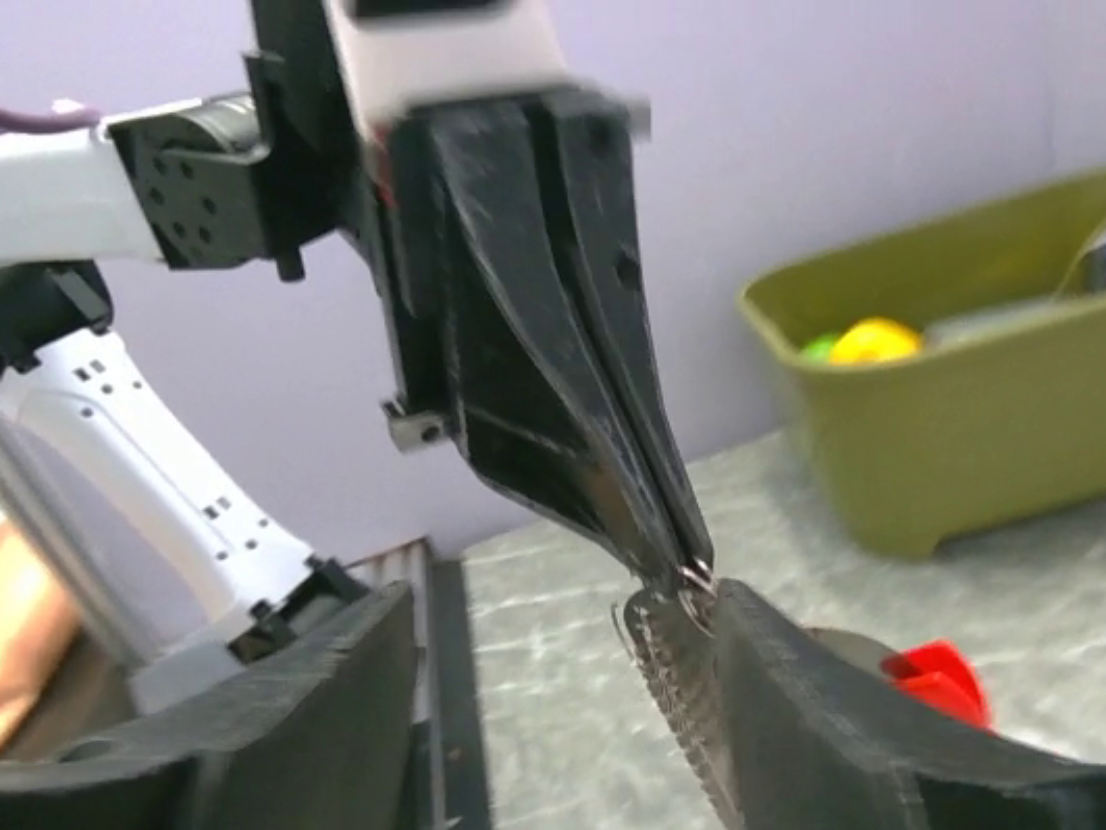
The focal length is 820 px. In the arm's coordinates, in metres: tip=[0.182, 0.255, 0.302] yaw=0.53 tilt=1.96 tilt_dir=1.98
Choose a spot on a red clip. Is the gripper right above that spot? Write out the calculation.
Red clip: at (934, 675)
Where the gripper would land: below the image
Offset right in the image ≈ 0.071 m
Offset up in the image ≈ 0.028 m
Image right, in the arm's axes = (cos(yaw), sin(yaw)) = (cos(0.53), sin(0.53)) = (0.863, 0.506)
Image up, in the arm's axes = (-sin(yaw), cos(yaw)) = (-0.506, 0.863)
Move = offset right × image right + offset up × image up = 0.071 × (0.863, 0.506) + 0.028 × (-0.506, 0.863) = (0.047, 0.060) m
Target = tip + move = (0.182, 0.255) + (0.047, 0.060) = (0.229, 0.315) m
Distance to move = √(0.047² + 0.060²) = 0.076 m
Lined up (within 0.02 m)? 0.076 ≥ 0.02, so no
